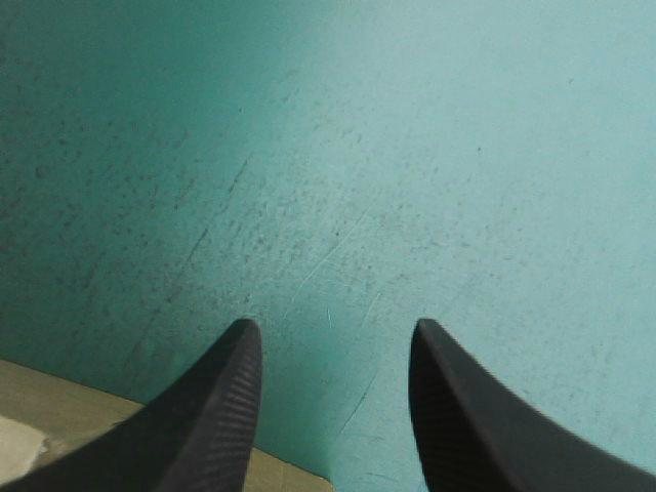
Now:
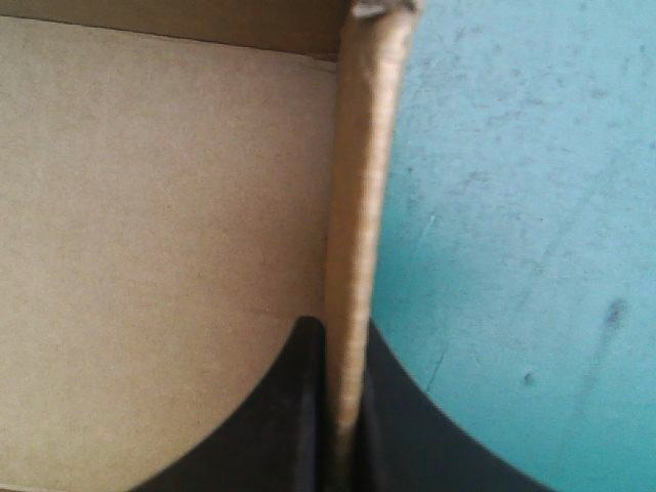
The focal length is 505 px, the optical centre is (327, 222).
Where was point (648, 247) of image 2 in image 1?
[484, 335]
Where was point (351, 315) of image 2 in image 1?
moved
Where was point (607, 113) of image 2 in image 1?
[466, 267]
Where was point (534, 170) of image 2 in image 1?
[432, 288]
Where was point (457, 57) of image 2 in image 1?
[400, 231]
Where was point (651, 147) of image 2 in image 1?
[485, 286]
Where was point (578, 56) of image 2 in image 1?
[454, 240]
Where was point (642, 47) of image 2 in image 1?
[482, 240]
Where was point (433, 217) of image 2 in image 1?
[382, 304]
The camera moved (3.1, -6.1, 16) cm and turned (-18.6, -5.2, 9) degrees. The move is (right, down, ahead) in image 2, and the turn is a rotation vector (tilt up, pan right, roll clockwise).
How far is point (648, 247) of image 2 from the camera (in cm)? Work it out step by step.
In image 1: (484, 335)
Lens distortion: small
Without the rotation = (484, 335) rotated by (18.6, 5.2, -9) degrees = (537, 140)
Parallax in x = 537 − 648 = -111 px
Pixels from centre = 537 − 327 = 210 px
Depth = (focal length × move right − pixels from centre × move ahead) ÷ parallax = (505 × 3.1 − 210 × 16) ÷ (-111) = (1565.5 − 3360) ÷ (-111) = -1794.5 ÷ (-111) = 16.2 cm
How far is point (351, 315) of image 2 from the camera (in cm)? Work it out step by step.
In image 1: it moved, so can't triangulate
Depth ≈ 8.9 cm
